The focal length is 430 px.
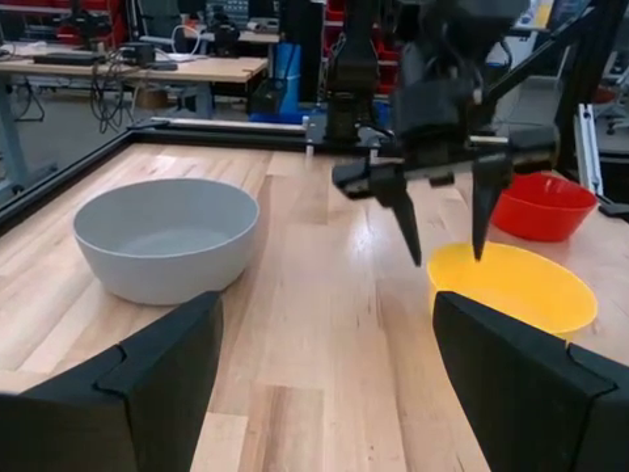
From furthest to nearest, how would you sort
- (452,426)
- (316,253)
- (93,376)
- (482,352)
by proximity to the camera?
(316,253) > (452,426) > (482,352) > (93,376)

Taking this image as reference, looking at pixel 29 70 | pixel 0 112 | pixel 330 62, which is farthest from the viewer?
pixel 0 112

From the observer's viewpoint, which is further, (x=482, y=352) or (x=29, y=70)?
(x=29, y=70)

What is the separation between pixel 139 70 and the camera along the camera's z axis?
1902mm

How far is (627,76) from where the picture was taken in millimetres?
3737

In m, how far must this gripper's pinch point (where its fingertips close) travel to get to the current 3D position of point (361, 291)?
0.276

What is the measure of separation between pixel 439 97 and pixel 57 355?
1.096 ft

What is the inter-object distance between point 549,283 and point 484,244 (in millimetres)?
59

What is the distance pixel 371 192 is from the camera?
378mm

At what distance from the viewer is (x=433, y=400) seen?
280mm

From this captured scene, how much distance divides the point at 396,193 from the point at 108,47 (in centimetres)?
225.8

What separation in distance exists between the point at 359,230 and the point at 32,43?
2750 mm

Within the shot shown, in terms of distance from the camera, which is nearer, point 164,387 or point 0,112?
point 164,387

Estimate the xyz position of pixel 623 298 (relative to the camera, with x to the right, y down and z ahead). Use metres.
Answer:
(0.286, 0.058, 0.405)

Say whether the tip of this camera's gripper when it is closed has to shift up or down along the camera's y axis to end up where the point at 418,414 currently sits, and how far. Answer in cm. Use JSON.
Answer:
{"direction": "down", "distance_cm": 9.3}

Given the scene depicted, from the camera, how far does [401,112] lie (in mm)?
339

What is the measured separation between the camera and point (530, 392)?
0.072 meters

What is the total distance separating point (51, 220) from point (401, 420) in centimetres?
41.8

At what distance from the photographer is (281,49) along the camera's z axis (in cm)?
347.5

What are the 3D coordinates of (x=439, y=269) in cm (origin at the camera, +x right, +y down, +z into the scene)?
(10.5, 2.8, 36.2)

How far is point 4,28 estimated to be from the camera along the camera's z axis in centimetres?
407.0

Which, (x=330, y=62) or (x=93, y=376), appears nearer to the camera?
(x=93, y=376)

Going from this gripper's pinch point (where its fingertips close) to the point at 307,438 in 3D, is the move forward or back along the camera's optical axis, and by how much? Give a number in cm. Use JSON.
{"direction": "forward", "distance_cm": 13.7}

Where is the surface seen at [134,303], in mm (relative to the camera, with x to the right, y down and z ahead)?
(-149, 56, 341)

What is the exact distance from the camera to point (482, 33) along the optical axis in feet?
1.080

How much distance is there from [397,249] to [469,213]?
0.515 feet

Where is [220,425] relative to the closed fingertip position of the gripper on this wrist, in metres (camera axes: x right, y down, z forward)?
(-0.061, 0.093, 0.139)
